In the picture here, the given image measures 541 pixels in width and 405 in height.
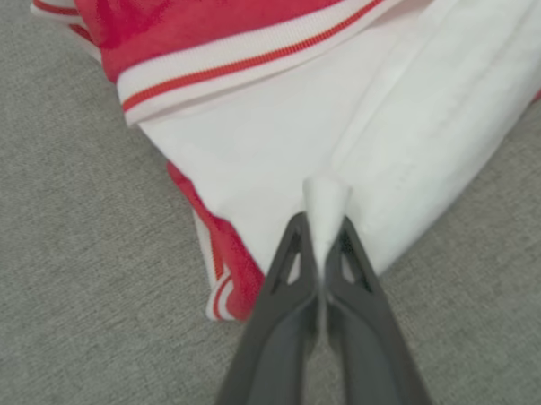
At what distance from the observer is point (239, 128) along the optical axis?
0.14 metres

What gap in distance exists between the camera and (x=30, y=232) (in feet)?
0.53

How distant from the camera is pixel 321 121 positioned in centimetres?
13.6

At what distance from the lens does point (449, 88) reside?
114 millimetres

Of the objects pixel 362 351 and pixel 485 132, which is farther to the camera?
pixel 485 132

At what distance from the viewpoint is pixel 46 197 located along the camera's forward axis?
0.17m

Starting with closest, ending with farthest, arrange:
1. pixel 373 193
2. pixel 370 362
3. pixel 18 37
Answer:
pixel 370 362 < pixel 373 193 < pixel 18 37

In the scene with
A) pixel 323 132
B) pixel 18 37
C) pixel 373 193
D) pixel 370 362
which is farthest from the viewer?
pixel 18 37

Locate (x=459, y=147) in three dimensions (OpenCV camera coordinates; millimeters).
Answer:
(51, -15, 112)

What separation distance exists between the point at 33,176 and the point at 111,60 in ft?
0.18

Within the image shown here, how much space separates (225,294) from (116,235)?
0.152 ft

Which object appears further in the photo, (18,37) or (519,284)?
(18,37)

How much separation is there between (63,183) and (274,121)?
0.08 m

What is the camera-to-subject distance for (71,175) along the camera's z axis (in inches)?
6.54

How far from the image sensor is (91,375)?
14.0 cm

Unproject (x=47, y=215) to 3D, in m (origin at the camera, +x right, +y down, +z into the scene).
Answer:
(-0.076, 0.004, 0.162)

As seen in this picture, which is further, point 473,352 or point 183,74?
point 183,74

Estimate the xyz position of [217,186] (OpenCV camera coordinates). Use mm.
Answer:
(-15, -5, 134)

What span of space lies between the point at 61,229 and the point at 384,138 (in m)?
0.11

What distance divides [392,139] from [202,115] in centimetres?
6.2

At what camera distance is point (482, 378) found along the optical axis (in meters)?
0.12

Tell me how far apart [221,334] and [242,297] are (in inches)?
0.63

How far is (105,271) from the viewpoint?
15.0 cm
